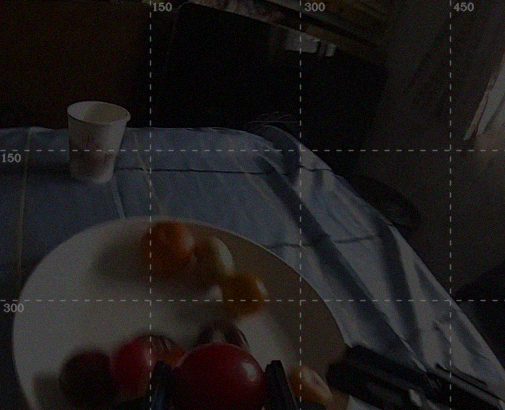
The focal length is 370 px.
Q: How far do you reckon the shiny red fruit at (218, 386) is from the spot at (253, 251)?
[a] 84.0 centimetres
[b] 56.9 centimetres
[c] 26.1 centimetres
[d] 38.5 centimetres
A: [c]
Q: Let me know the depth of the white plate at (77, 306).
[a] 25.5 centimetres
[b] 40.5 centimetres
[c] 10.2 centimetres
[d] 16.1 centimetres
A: [a]
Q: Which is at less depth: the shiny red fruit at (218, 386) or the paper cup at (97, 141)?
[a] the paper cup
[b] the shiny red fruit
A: [b]
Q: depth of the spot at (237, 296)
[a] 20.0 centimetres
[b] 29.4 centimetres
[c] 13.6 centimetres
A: [b]
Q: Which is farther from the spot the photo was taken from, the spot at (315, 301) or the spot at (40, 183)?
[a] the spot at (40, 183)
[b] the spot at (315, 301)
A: [a]
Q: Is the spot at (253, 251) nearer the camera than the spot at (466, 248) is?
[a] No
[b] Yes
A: [b]
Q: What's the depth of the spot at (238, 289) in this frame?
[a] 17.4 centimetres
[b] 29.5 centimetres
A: [b]
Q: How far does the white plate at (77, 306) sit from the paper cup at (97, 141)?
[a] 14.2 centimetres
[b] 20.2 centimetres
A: [b]
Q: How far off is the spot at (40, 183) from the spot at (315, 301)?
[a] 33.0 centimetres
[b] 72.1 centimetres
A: [a]
